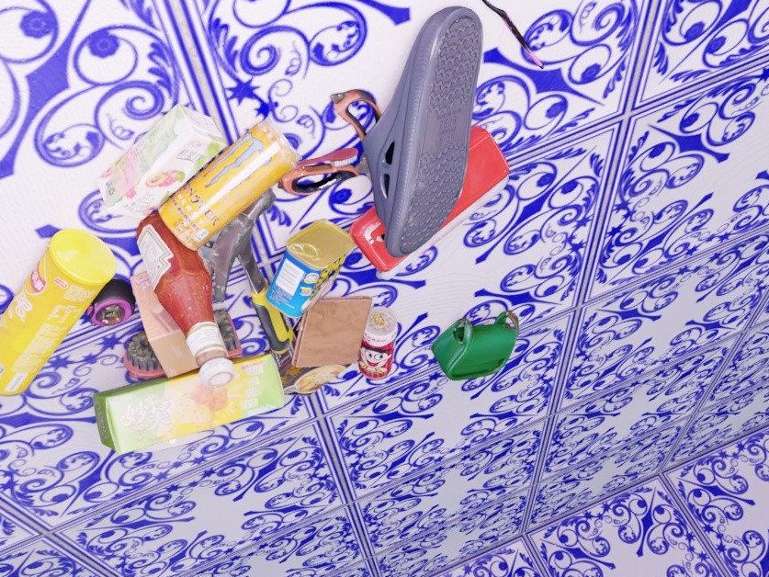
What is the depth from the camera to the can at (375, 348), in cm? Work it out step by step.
Opposite edges: (384, 307), (372, 380)
True span across the line of sight: about 11.2 cm
Span in the image = sqrt((384 - 372)^2 + (380 - 307)^2) = 74 px
Focal length: about 840 px
Distance = focal length * true span / span in the image = 840 * 11.2 / 74 = 127.1 cm
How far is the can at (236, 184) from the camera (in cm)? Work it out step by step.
Opposite edges: (171, 232), (284, 136)
True span across the line of sight: about 14.9 cm
Span in the image = sqrt((284 - 171)^2 + (232 - 136)^2) = 148 px
Distance = focal length * true span / span in the image = 840 * 14.9 / 148 = 84.6 cm
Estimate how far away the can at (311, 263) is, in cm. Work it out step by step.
Opposite edges: (334, 223), (279, 310)
True span across the line of sight: about 12.1 cm
Span in the image = sqrt((334 - 279)^2 + (310 - 223)^2) = 103 px
Distance = focal length * true span / span in the image = 840 * 12.1 / 103 = 98.7 cm
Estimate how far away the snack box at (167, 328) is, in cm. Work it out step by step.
Opposite edges: (134, 273), (185, 373)
True span across the line of sight: about 13.0 cm
Span in the image = sqrt((185 - 134)^2 + (373 - 273)^2) = 112 px
Distance = focal length * true span / span in the image = 840 * 13.0 / 112 = 97.5 cm
